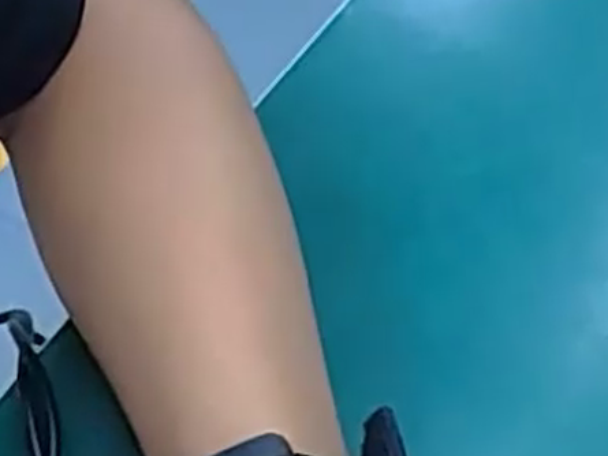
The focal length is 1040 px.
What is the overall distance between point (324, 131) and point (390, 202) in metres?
0.051

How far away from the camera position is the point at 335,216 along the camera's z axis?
1.449ft

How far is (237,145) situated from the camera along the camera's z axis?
0.890 feet

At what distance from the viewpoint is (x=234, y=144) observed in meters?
0.271

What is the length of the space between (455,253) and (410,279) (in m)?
0.023

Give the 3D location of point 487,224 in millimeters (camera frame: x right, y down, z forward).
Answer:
(82, -1, 459)

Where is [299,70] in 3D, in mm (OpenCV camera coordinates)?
(-2, -59, 384)

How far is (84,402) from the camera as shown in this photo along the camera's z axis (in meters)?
0.291

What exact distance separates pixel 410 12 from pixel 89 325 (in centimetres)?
19.6

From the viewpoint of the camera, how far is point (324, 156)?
42.4 cm

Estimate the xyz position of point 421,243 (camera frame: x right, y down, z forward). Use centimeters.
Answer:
(5.2, 0.7, 45.6)

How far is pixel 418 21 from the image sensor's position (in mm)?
415

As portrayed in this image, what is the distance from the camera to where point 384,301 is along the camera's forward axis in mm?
459

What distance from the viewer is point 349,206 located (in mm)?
443

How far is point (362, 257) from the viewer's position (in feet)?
1.482
